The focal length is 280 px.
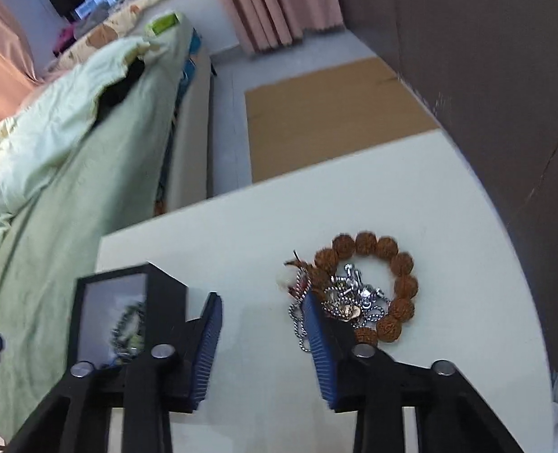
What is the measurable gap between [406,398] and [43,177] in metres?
0.799

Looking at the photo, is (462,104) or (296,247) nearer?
(296,247)

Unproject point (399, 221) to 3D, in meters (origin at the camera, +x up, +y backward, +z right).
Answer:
(0.005, -0.226, 0.105)

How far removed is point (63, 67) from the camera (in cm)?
117.2

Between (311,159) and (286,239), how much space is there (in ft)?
2.274

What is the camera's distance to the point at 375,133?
878 mm

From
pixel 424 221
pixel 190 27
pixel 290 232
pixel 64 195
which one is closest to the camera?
pixel 424 221

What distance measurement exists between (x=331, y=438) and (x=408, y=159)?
0.258 metres

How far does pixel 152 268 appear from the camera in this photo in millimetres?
204

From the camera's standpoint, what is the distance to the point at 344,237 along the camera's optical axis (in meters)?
0.219

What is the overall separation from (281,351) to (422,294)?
0.119m

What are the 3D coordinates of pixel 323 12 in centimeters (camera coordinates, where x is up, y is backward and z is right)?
(120.2, -120.5, 27.3)

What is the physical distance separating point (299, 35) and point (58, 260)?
156.7cm

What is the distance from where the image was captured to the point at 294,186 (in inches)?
10.98

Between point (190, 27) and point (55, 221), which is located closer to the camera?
point (55, 221)

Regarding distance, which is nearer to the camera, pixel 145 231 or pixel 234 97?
pixel 145 231

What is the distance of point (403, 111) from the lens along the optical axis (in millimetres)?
892

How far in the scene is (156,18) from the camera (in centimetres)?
87.1

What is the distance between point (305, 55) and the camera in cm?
128.6

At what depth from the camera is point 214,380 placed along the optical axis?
202 mm

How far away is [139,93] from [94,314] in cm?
59.7

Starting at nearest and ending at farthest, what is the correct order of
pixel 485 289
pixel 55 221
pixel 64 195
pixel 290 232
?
1. pixel 485 289
2. pixel 290 232
3. pixel 55 221
4. pixel 64 195

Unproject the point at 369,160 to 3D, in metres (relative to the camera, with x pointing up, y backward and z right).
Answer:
(0.067, -0.268, 0.093)
